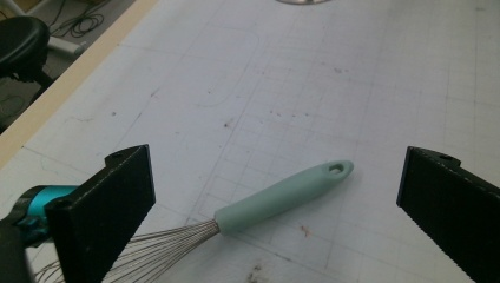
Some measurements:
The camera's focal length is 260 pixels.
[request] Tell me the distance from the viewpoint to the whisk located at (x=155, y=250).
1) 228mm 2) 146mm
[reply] 1) 228mm
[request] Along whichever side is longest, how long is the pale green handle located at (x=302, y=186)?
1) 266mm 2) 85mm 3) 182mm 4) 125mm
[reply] 4) 125mm
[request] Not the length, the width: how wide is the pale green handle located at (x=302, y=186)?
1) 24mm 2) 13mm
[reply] 1) 24mm
